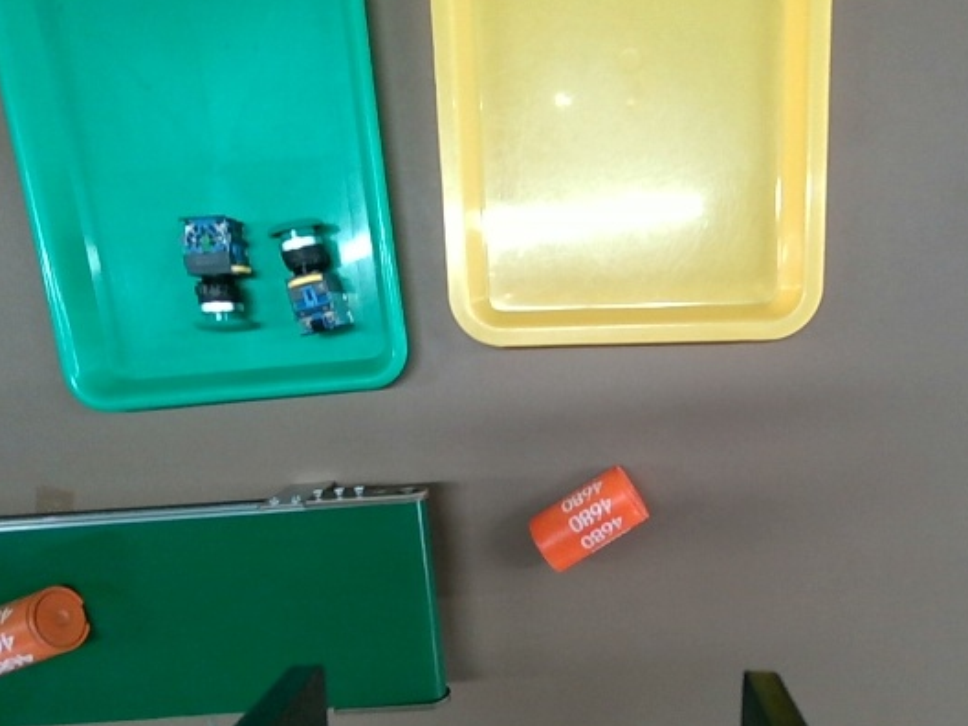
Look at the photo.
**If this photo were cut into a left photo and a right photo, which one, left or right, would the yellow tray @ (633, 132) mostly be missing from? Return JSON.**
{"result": "left"}

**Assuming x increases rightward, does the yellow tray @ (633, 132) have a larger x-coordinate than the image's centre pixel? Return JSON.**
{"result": "yes"}

